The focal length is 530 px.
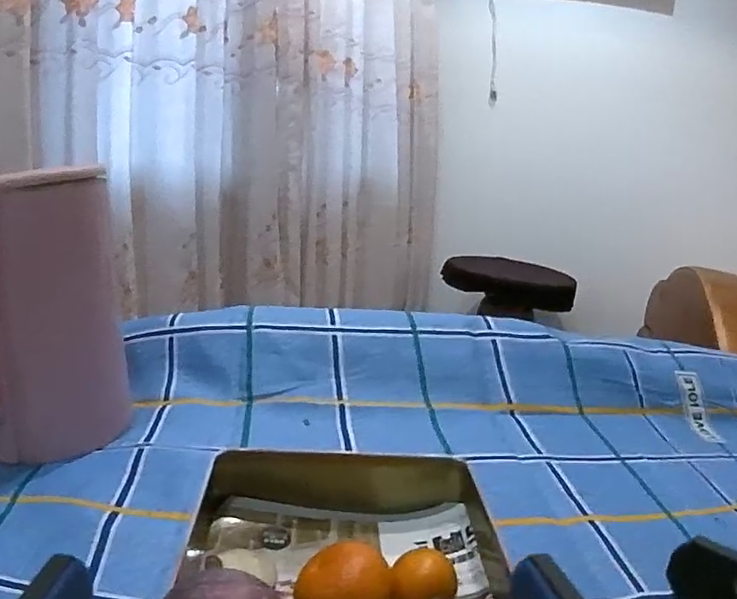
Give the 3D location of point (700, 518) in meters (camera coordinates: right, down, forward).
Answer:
(0.260, 0.146, 0.314)

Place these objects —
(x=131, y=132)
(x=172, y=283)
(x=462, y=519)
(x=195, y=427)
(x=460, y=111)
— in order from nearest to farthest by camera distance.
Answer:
(x=462, y=519), (x=195, y=427), (x=131, y=132), (x=172, y=283), (x=460, y=111)

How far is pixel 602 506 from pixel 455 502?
12.2 centimetres

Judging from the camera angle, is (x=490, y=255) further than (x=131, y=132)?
Yes

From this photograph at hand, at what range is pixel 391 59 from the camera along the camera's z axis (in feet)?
6.904

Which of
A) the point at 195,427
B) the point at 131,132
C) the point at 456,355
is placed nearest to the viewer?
the point at 195,427

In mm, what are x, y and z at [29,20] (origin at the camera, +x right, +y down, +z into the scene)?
(-610, -591, 755)

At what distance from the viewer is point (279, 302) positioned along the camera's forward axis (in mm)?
1550

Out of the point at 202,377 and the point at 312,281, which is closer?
the point at 202,377

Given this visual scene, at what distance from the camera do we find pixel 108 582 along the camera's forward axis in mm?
214

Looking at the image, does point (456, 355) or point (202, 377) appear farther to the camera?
point (456, 355)

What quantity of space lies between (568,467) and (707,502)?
0.421 ft

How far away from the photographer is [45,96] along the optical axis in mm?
860

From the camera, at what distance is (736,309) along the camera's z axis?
1.273m

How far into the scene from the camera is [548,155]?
8.177 feet

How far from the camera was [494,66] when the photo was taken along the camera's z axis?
8.161 feet

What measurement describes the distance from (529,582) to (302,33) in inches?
67.42

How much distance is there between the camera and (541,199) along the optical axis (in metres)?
2.557

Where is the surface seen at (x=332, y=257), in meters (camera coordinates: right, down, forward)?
(-0.128, -0.154, 1.908)

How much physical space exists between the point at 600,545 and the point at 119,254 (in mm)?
1111

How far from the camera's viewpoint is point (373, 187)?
219.4 cm

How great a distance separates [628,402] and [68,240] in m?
0.516

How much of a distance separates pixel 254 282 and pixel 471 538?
51.32 inches
